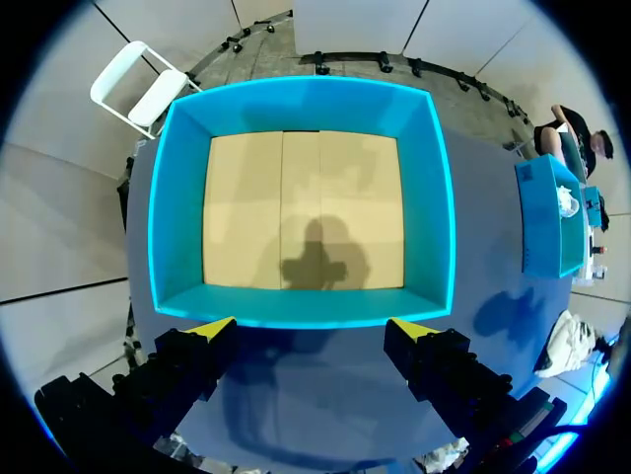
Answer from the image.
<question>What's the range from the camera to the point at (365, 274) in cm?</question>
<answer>around 33.8 centimeters</answer>
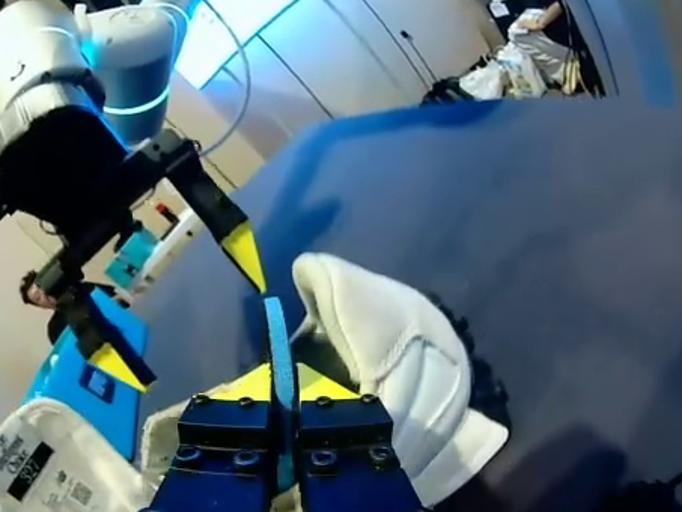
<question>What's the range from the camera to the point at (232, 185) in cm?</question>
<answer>around 203.6 centimeters</answer>
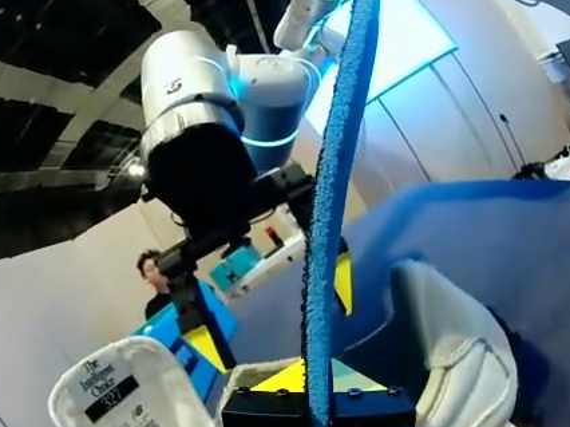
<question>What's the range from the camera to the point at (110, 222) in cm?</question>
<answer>around 237.7 centimeters</answer>
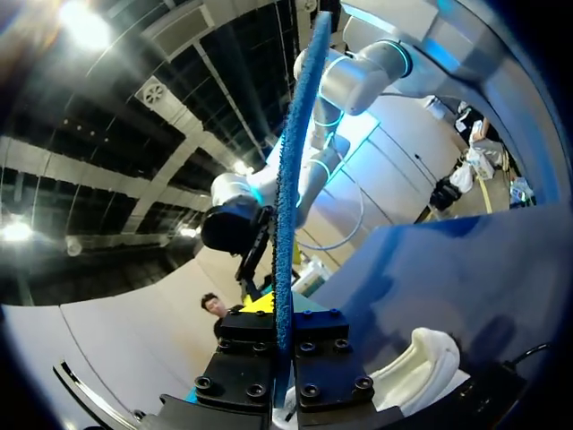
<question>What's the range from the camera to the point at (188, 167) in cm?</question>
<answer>around 429.7 centimeters</answer>
